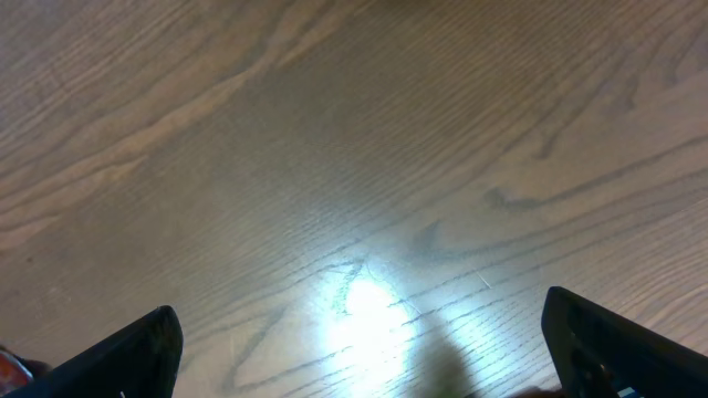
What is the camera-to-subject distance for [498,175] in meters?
0.30

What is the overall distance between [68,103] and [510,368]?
1.527 ft

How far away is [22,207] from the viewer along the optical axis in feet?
1.09

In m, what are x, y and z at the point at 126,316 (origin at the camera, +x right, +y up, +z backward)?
(-0.216, -0.115, -0.344)

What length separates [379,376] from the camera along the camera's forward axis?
0.34 meters

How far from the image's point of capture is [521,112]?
0.29m

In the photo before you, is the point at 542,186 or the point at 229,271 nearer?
the point at 542,186

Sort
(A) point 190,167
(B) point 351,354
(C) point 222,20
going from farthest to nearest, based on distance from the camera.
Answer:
(B) point 351,354 > (A) point 190,167 > (C) point 222,20

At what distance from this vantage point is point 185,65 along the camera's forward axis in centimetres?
30.2

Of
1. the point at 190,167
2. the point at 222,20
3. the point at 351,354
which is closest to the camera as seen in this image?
the point at 222,20

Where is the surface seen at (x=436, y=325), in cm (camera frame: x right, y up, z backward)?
(7.8, -11.7, -32.7)

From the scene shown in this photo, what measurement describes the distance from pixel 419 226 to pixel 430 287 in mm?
58

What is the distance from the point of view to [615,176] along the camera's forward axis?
0.30m

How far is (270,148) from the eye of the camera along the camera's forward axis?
0.31m

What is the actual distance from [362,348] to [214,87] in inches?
10.59

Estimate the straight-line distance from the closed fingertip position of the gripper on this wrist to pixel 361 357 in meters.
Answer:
0.27

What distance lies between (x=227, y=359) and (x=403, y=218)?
0.716 ft

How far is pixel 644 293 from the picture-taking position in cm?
31.1

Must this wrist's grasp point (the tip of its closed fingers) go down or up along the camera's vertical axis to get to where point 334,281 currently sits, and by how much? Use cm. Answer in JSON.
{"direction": "down", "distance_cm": 4.1}

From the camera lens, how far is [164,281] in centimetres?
33.5

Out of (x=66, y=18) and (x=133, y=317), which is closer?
(x=66, y=18)

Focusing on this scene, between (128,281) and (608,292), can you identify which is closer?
(608,292)

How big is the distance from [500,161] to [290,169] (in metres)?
0.18

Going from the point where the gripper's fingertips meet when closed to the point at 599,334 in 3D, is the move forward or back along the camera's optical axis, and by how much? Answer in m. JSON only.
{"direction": "back", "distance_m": 0.020}

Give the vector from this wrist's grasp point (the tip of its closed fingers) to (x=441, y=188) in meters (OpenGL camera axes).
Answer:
(0.078, 0.042, -0.212)

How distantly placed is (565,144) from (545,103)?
3.8cm

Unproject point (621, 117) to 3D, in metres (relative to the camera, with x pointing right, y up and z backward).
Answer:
(0.220, 0.065, -0.289)
